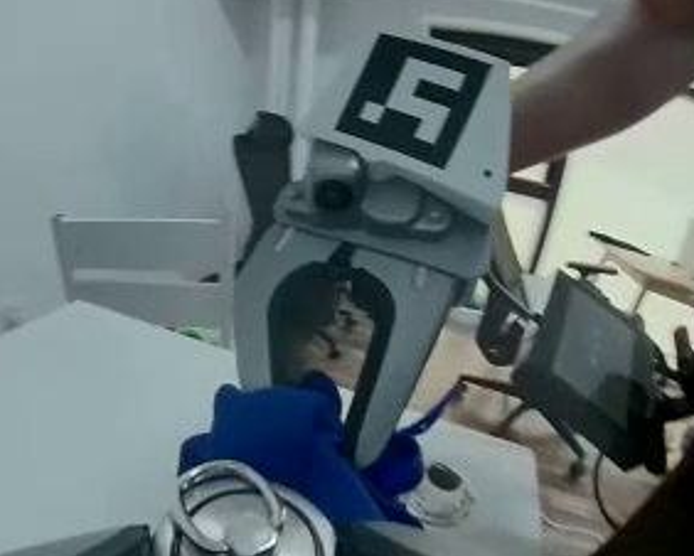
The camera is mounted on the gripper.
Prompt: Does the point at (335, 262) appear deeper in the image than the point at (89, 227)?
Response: No

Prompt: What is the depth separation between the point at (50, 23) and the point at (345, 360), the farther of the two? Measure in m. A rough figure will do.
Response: 1.01 m

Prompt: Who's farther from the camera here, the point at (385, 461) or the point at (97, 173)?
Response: The point at (97, 173)

